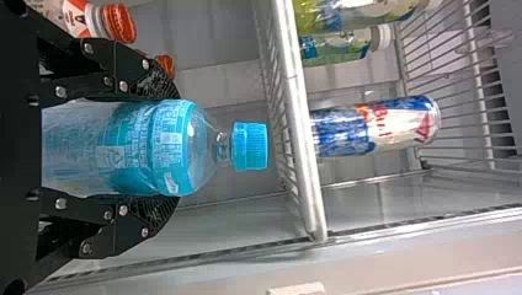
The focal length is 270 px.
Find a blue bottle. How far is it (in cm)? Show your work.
Location: (144, 149)
Edge pixels: (155, 102), (155, 194)
Size in pixels = 194 - 102 = 92 px
Physical size ~ 5.5 cm
Depth = focal length * physical size / size in pixels = 270 * 5.5 / 92 = 16.1 cm
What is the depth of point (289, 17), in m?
0.207
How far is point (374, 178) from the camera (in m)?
0.521
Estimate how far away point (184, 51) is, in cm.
55.1
